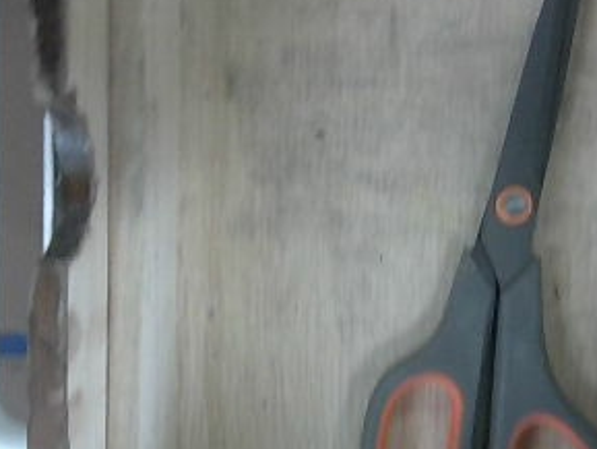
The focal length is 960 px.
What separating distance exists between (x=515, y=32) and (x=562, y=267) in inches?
2.76

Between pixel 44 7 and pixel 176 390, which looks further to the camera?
pixel 176 390

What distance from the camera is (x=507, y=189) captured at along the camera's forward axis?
277mm

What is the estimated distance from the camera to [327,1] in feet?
0.941

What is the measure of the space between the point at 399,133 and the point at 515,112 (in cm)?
3.4

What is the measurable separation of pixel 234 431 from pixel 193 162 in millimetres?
84

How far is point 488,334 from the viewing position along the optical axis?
277mm

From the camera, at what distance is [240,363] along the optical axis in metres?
0.294

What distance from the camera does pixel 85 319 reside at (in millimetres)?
240

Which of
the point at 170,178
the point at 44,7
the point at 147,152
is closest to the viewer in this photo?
the point at 44,7

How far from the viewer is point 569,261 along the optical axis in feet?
0.922

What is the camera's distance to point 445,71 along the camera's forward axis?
0.930 ft

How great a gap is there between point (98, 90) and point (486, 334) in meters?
0.128

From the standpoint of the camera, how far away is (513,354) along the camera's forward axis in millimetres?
274

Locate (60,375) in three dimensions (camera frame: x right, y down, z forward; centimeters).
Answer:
(-5.8, 3.7, 23.4)

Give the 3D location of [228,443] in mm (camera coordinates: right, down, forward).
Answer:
(-22, 68, 295)

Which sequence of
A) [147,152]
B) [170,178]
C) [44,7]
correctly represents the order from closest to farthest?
[44,7] → [147,152] → [170,178]

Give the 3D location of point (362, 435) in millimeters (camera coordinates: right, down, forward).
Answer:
(19, 63, 285)

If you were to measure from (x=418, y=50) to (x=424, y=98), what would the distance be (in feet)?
0.046

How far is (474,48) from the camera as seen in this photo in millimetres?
282

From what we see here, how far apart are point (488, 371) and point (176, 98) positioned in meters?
0.123

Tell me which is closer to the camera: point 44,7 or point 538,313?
point 44,7

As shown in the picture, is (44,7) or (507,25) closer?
(44,7)
